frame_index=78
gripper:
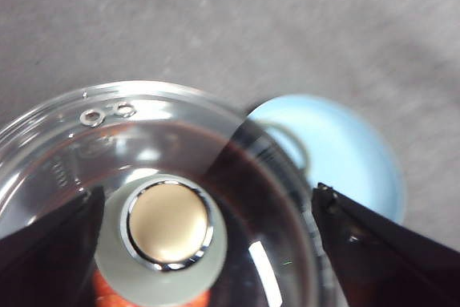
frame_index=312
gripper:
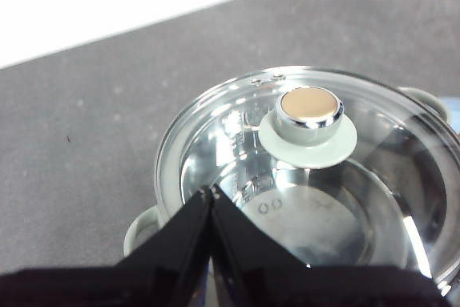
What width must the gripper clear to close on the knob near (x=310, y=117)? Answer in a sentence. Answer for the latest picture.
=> The knob near (x=310, y=117) is approximately 5.8 cm in width.
